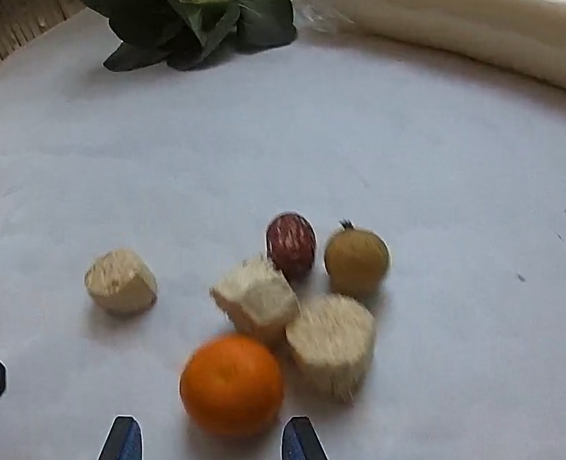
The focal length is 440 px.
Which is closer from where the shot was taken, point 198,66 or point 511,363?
point 511,363

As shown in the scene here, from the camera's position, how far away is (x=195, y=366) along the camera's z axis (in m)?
0.12

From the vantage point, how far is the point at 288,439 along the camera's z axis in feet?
0.35

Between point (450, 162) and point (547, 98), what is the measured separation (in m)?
0.12

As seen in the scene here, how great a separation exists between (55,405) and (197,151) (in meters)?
0.15

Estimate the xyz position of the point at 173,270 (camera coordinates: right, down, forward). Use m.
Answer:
(-0.045, 0.017, 0.177)

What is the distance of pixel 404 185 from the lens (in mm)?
198

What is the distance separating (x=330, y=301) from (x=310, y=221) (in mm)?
51

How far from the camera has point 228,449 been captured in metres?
0.13

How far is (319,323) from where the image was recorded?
13.6 cm

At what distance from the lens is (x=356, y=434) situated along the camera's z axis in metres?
0.13

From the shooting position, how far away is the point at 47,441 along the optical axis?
0.13 metres

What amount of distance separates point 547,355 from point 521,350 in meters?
0.01

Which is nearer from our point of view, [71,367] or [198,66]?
[71,367]

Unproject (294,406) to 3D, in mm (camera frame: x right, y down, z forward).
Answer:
(5, 57, 134)

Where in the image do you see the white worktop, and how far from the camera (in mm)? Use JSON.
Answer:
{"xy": [520, 383], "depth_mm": 131}

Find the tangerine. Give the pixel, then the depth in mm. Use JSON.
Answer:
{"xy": [231, 383], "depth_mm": 117}

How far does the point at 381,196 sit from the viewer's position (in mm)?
194

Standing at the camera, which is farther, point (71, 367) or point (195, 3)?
point (195, 3)
